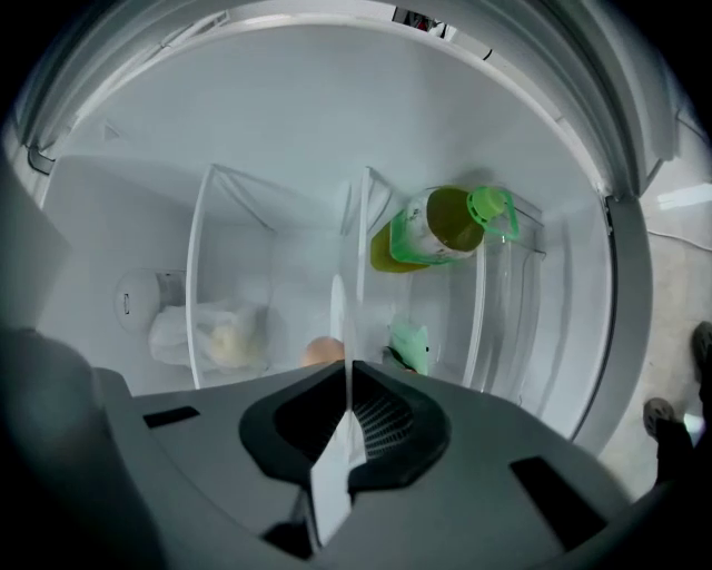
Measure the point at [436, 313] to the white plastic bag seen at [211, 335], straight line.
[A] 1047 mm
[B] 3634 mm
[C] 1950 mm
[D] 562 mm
D
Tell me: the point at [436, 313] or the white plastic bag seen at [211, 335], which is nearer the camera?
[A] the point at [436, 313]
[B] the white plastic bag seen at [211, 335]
B
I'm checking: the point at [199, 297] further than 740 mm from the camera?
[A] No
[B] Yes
A
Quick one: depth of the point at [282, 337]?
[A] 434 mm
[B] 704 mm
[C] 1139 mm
A
